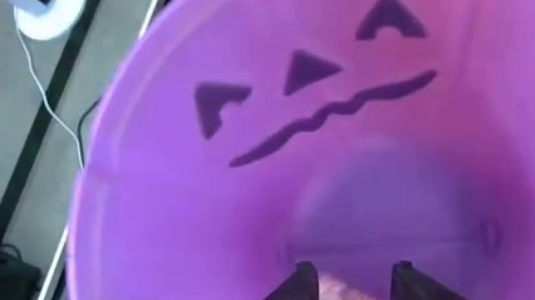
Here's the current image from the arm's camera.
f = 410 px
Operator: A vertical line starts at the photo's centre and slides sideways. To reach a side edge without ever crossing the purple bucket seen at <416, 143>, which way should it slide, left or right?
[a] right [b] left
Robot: [b]
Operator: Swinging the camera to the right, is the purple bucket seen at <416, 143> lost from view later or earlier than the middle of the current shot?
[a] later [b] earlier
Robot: [a]
